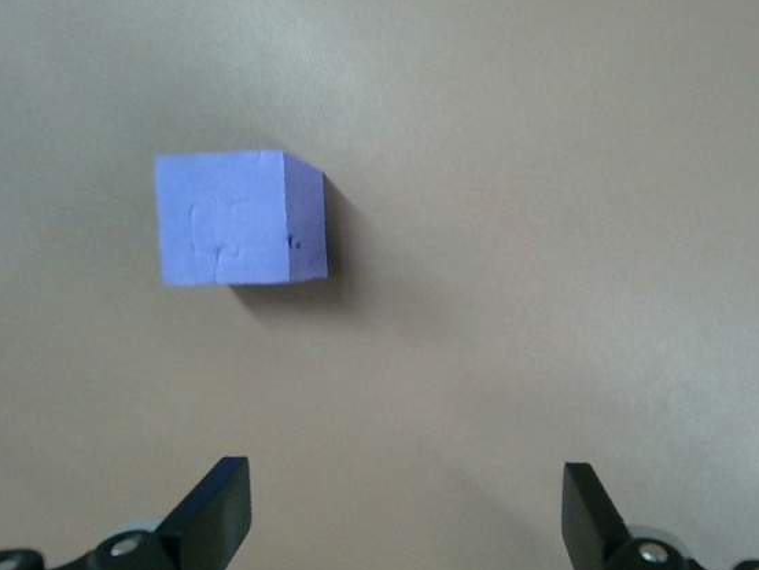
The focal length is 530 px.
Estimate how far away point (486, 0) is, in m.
0.28
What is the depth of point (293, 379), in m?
0.30
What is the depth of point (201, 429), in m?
0.31
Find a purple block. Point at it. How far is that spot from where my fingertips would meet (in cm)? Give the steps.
Where the fingertips would meet: at (407, 488), depth: about 16.4 cm
Purple block: at (239, 212), depth: about 23.5 cm
Forward = object depth - fingertip depth = 23.5 - 16.4 = 7.1 cm
Right of the fingertips: about -7.9 cm
Down from the fingertips: about -9.6 cm
Distance = sqrt(forward^2 + right^2 + down^2) = sqrt(7.1^2 + (-7.9)^2 + (-9.6)^2) = 14.3 cm
